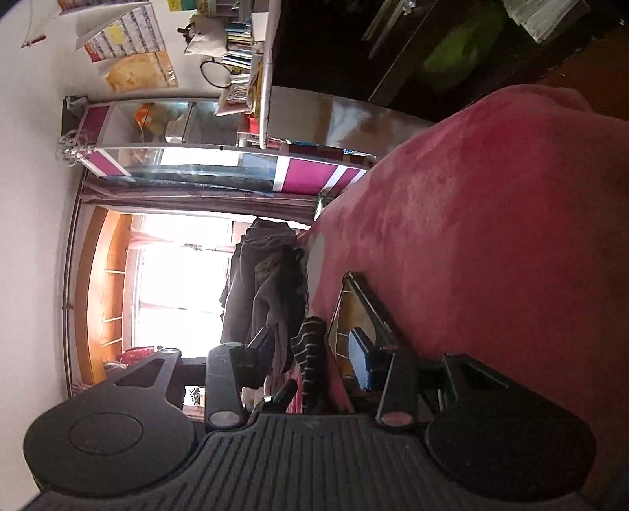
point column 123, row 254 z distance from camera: 324.8 cm
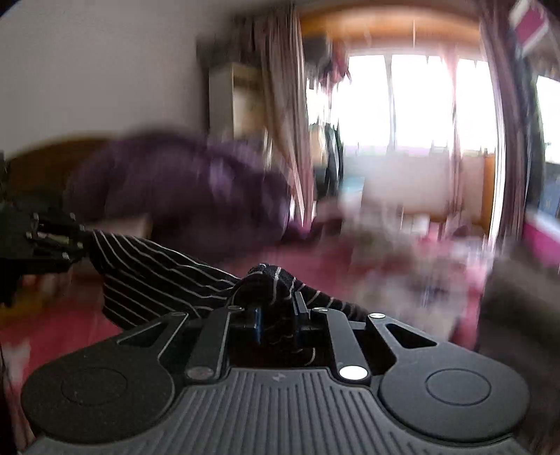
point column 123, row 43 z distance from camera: 124.5 cm
